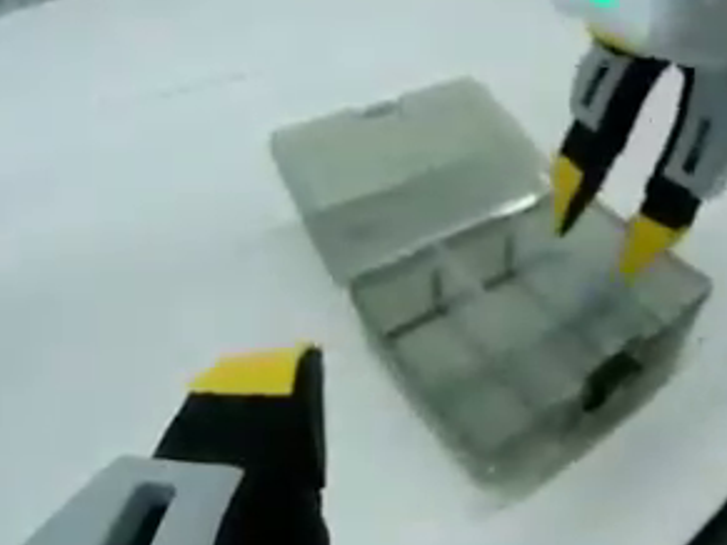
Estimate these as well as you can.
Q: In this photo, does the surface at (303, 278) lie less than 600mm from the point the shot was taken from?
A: Yes.
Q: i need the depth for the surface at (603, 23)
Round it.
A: Roughly 14cm from the viewpoint.
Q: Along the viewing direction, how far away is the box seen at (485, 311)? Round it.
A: Roughly 31cm.
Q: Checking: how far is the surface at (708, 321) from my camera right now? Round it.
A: 28cm.
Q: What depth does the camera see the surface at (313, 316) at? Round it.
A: It's roughly 33cm from the lens.
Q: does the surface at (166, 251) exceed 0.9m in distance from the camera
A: No.
